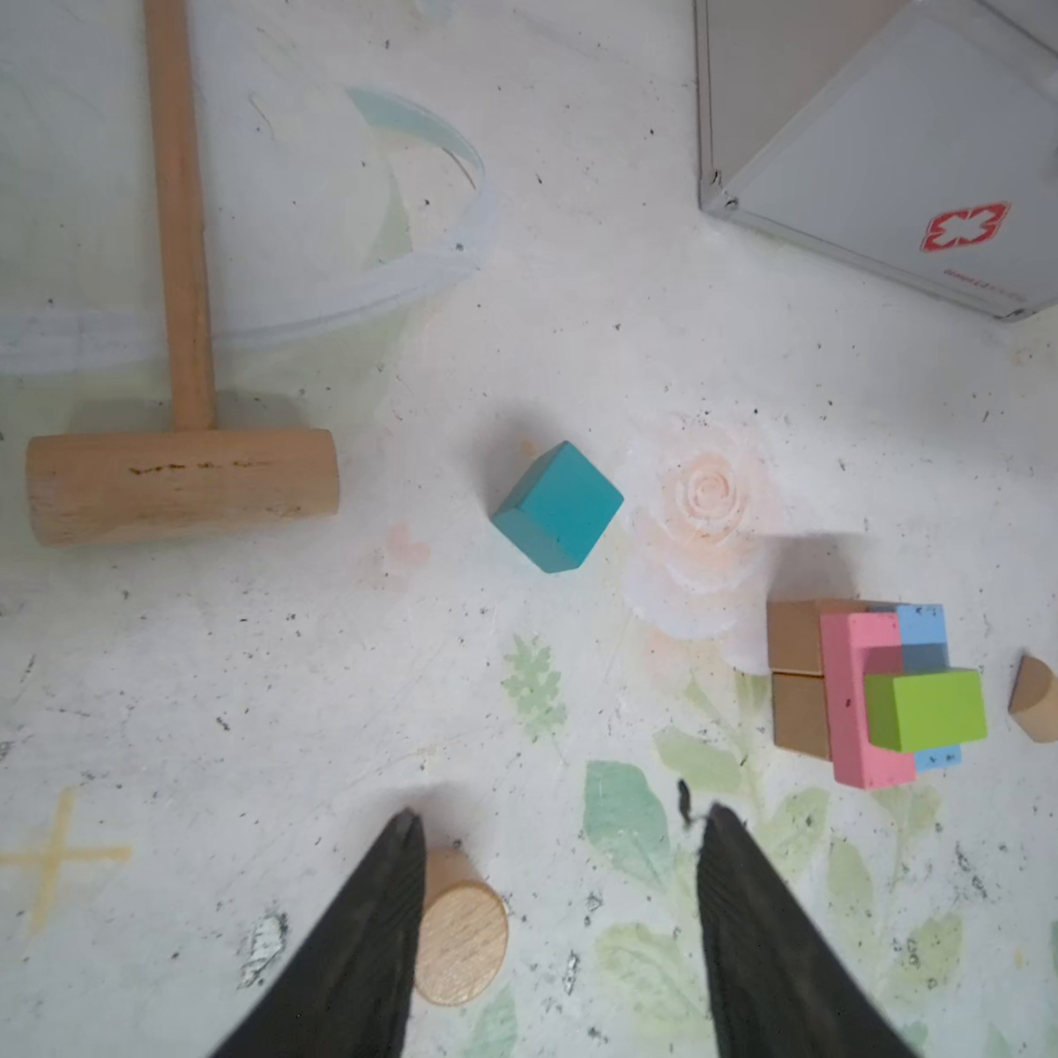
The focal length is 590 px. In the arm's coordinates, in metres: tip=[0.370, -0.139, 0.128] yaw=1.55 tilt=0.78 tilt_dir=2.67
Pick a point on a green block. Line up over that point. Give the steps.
Green block: at (923, 707)
Going straight down, the gripper lands at: (417, 750)
Error right in the image ≈ 0.171 m
Error up in the image ≈ 0.011 m
Image right, in the arm's axes = (cos(yaw), sin(yaw)) = (cos(1.55), sin(1.55)) = (0.021, 1.000)
Image up, in the arm's axes = (-sin(yaw), cos(yaw)) = (-1.000, 0.021)
Move = error right × image right + error up × image up = 0.171 × (0.021, 1.000) + 0.011 × (-1.000, 0.021) = (-0.007, 0.171) m
New position = tip + move = (0.370, -0.139) + (-0.007, 0.171) = (0.363, 0.032) m
Distance to move = √((-0.007)² + 0.171²) = 0.171 m
Lined up to begin with (within 0.02 m)? 0.171 ≥ 0.02, so no
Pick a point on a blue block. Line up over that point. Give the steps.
Blue block: at (947, 755)
Going straight down, the gripper lands at: (417, 750)
Error right in the image ≈ 0.200 m
Error up in the image ≈ -0.009 m
Image right, in the arm's axes = (cos(yaw), sin(yaw)) = (cos(1.55), sin(1.55)) = (0.021, 1.000)
Image up, in the arm's axes = (-sin(yaw), cos(yaw)) = (-1.000, 0.021)
Move = error right × image right + error up × image up = 0.200 × (0.021, 1.000) + (-0.009) × (-1.000, 0.021) = (0.013, 0.200) m
New position = tip + move = (0.370, -0.139) + (0.013, 0.200) = (0.383, 0.061) m
Distance to move = √(0.013² + 0.200²) = 0.200 m
Lined up to begin with (within 0.02 m)? 0.200 ≥ 0.02, so no
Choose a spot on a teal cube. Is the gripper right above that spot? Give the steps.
Teal cube: at (559, 509)
Going straight down, the gripper lands at: (417, 750)
Error right in the image ≈ 0.037 m
Error up in the image ≈ 0.074 m
Image right, in the arm's axes = (cos(yaw), sin(yaw)) = (cos(1.55), sin(1.55)) = (0.021, 1.000)
Image up, in the arm's axes = (-sin(yaw), cos(yaw)) = (-1.000, 0.021)
Move = error right × image right + error up × image up = 0.037 × (0.021, 1.000) + 0.074 × (-1.000, 0.021) = (-0.073, 0.039) m
New position = tip + move = (0.370, -0.139) + (-0.073, 0.039) = (0.297, -0.100) m
Distance to move = √((-0.073)² + 0.039²) = 0.083 m
Lined up (within 0.02 m)? 0.083 ≥ 0.02, so no
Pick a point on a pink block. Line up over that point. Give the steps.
Pink block: at (859, 637)
Going straight down, the gripper lands at: (417, 750)
Error right in the image ≈ 0.156 m
Error up in the image ≈ 0.034 m
Image right, in the arm's axes = (cos(yaw), sin(yaw)) = (cos(1.55), sin(1.55)) = (0.021, 1.000)
Image up, in the arm's axes = (-sin(yaw), cos(yaw)) = (-1.000, 0.021)
Move = error right × image right + error up × image up = 0.156 × (0.021, 1.000) + 0.034 × (-1.000, 0.021) = (-0.031, 0.157) m
New position = tip + move = (0.370, -0.139) + (-0.031, 0.157) = (0.339, 0.018) m
Distance to move = √((-0.031)² + 0.157²) = 0.160 m
Lined up to begin with (within 0.02 m)? 0.160 ≥ 0.02, so no
